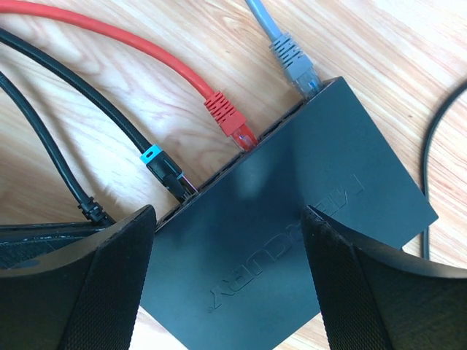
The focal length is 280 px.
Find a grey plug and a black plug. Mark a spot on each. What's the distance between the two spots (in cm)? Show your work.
Grey plug: pixel (292, 58), depth ≈ 14.1 cm
Black plug: pixel (90, 209), depth ≈ 14.8 cm
Difference across the image ≈ 13.0 cm
Depth difference = 14.8 − 14.1 = 0.7 cm
Total distance = √(difference across the image² + depth difference²) = √(13.0² + 0.7²) = 13.0 cm
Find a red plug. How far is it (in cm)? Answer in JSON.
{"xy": [227, 117], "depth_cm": 14.4}
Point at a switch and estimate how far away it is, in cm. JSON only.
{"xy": [306, 168], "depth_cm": 14.4}
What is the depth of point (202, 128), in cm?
16.1
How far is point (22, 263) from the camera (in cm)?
7.2
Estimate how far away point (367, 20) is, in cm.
15.6
